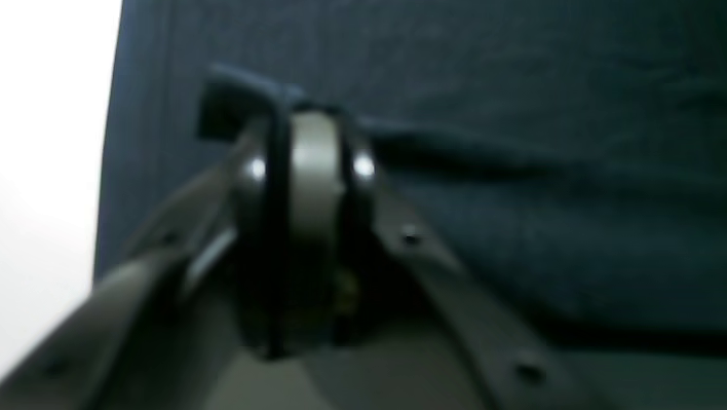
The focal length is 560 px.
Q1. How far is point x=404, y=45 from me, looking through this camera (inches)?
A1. Approx. 10.1 in

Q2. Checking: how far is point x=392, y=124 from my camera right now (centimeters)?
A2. Approx. 23.9 cm

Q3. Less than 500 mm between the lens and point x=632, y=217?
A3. Yes

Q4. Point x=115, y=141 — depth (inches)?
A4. Approx. 7.7 in

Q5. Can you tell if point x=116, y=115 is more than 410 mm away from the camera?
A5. No

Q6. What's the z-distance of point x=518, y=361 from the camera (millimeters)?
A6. Approx. 67 mm

